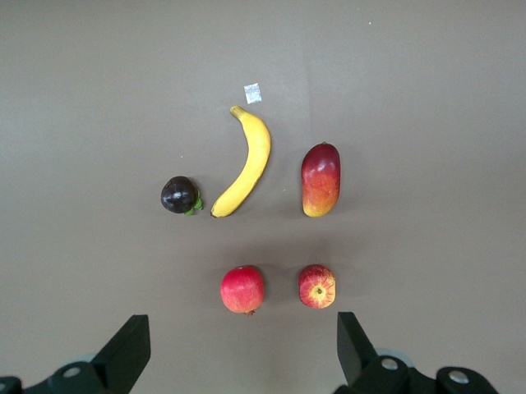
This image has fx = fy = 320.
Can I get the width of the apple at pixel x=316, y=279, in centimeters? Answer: 5.9 centimeters.
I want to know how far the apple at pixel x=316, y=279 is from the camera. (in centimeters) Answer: 53.0 centimeters.
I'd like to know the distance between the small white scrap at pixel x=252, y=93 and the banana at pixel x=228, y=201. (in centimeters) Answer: 18.4 centimeters.
